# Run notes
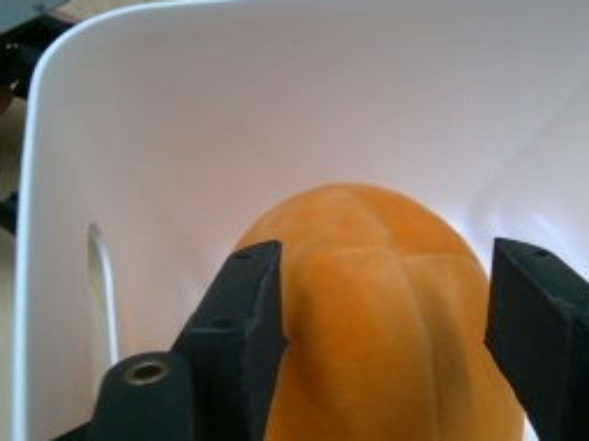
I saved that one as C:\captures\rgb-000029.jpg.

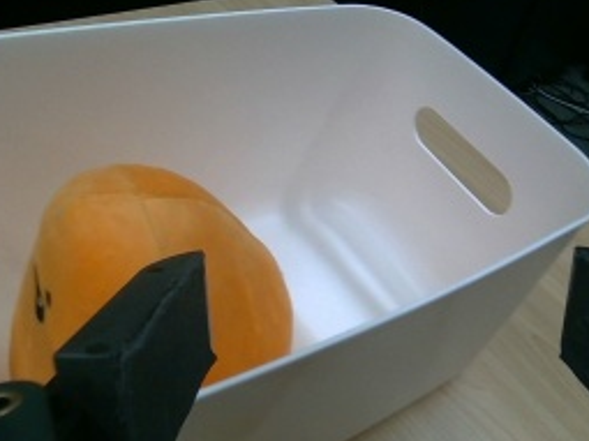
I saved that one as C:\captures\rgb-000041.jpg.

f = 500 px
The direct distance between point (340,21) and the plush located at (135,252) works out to 7.5 in.
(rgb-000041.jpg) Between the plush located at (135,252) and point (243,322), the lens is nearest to the plush located at (135,252).
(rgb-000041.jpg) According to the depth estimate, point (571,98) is 71.1 in from the camera.
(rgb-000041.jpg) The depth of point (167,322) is 3.0 in.
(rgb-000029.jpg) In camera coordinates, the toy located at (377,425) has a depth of 3.4 in.
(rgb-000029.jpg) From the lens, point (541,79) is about 8.9 in away.
